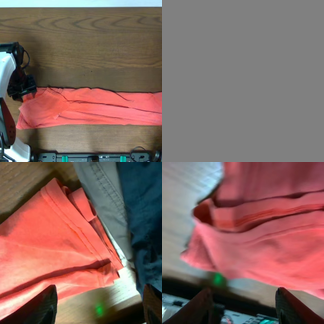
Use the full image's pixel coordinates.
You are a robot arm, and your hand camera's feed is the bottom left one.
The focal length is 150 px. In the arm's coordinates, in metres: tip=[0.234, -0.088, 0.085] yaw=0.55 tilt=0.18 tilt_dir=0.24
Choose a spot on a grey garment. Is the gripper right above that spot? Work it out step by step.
Grey garment: pixel (104, 202)
Spot straight below the gripper: (87, 240)
Offset right in the image ~ 0.021 m
Offset up in the image ~ 0.040 m
Image right, in the arm's axes = (cos(yaw), sin(yaw)) = (cos(0.55), sin(0.55)) = (0.853, 0.523)
Image up, in the arm's axes = (-sin(yaw), cos(yaw)) = (-0.523, 0.853)
Move = offset right * image right + offset up * image up = 0.021 * (0.853, 0.523) + 0.040 * (-0.523, 0.853) = (-0.003, 0.045) m
Target = tip + move = (0.234, -0.088) + (-0.003, 0.045) = (0.231, -0.043) m
Distance to move = sqrt((-0.003)**2 + 0.045**2) = 0.045 m
Lined up (within 0.02 m)? 0.045 >= 0.02, so no
